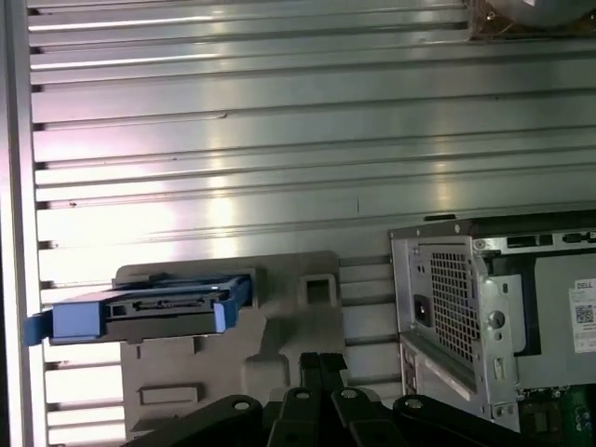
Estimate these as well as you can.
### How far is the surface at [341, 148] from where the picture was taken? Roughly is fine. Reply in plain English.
Depth: 377 millimeters.

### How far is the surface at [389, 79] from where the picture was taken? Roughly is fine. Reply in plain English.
Depth: 382 millimeters.

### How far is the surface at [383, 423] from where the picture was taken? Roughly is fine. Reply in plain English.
Depth: 92 millimeters.

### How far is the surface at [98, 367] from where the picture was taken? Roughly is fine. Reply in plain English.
Depth: 363 millimeters.

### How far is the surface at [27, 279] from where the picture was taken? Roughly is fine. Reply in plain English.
Depth: 364 millimeters.

